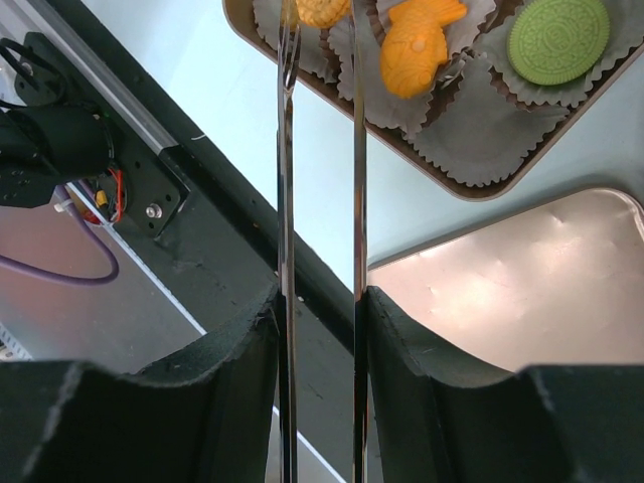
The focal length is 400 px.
[request] How far should I advance the hand so its fingertips are level with the dimpled orange-tan round @ <320, 14> in centimeters?
[reply] 15.0 cm
[request] Moving forward 8 cm along where it's aimed, does the hand stay short of the green embossed round @ <557, 39>? Write 1 for yes and 0 for no.
[reply] 1
[request] How far ahead of your fingertips is the fish-shaped orange cookie @ <415, 45>, counting only the way the gripper faces in centimeters?
[reply] 12.9 cm
